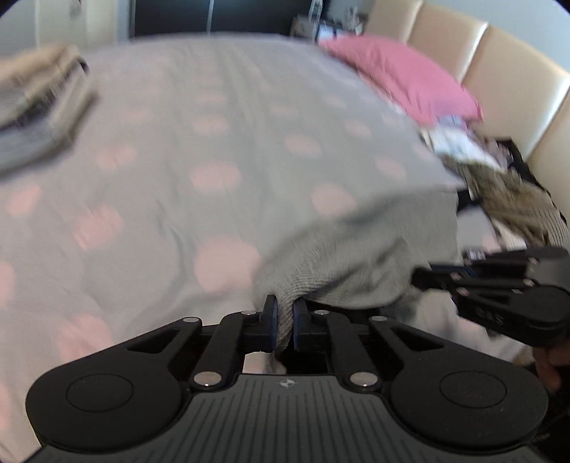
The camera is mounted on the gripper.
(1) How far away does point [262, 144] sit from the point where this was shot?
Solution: Roughly 44.3 cm.
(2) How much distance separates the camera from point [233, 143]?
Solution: Somewhere near 42.8 cm.
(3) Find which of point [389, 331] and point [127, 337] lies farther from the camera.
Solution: Probably point [127, 337].
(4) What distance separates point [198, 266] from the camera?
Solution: It's roughly 26.8 cm from the lens.
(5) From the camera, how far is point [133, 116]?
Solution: Roughly 43.4 cm.
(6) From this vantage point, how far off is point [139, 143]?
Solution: That's 38.3 cm.
